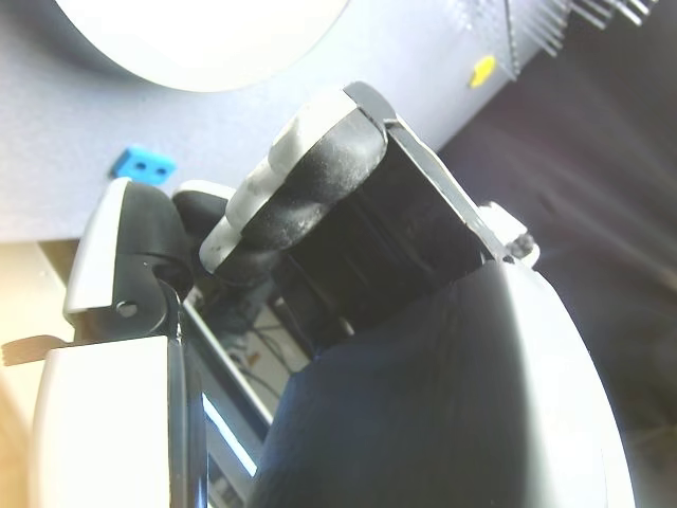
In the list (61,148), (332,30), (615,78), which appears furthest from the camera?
(615,78)

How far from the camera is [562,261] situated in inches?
37.78

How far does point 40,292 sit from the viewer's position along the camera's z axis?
46.2 cm

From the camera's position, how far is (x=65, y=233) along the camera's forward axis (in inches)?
11.27

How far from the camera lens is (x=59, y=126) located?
0.713 feet

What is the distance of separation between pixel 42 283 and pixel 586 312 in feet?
3.92

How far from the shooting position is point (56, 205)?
26.1 cm

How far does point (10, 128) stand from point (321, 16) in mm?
231

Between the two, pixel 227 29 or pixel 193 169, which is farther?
pixel 193 169

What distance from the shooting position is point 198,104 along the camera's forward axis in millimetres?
280

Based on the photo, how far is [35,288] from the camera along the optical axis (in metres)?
0.46

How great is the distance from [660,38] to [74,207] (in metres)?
1.04

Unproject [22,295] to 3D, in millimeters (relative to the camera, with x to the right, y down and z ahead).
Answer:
(-449, 34, 450)

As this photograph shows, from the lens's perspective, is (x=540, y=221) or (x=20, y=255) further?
(x=540, y=221)

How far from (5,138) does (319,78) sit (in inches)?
10.25

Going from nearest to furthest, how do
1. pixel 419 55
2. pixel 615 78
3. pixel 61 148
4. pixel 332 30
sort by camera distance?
1. pixel 61 148
2. pixel 332 30
3. pixel 419 55
4. pixel 615 78

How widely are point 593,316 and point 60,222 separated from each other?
1154 millimetres

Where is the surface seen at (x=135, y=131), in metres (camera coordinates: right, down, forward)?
(-0.170, -0.104, 0.260)

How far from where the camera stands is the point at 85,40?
0.623ft

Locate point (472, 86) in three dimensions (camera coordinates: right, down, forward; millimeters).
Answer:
(227, -380, 718)

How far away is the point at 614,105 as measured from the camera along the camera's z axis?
79.0 cm

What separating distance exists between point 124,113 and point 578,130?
940 millimetres

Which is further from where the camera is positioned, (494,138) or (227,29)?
(494,138)
